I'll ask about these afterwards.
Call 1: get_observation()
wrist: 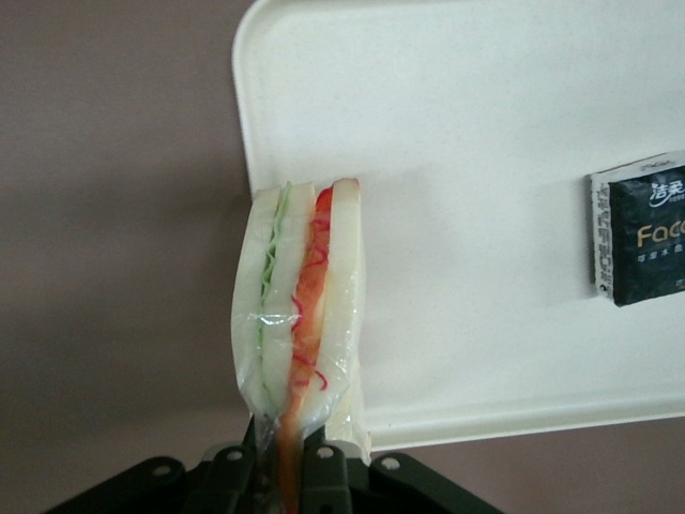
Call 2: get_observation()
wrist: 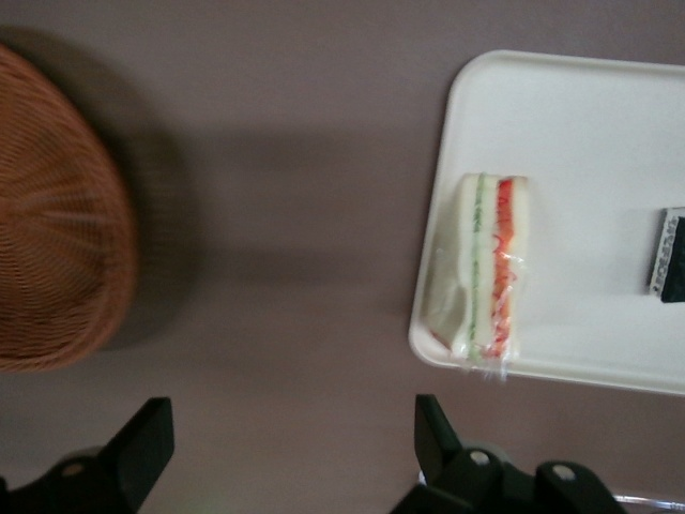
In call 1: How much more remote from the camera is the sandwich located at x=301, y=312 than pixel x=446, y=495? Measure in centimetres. Roughly 4.9cm.
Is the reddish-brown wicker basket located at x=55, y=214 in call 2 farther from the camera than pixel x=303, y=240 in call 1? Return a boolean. True
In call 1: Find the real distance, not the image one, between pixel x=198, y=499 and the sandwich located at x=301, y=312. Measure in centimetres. Roughly 6.7cm.
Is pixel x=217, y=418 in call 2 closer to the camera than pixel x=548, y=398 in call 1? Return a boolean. False
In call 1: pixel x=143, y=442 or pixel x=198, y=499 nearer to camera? Pixel x=198, y=499.
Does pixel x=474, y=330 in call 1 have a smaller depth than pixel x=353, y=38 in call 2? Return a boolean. True
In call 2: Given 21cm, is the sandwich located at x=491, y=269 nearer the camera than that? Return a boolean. False
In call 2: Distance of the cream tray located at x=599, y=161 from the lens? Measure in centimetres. Roughly 31.7cm.
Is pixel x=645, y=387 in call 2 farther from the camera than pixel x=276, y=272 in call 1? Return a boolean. True
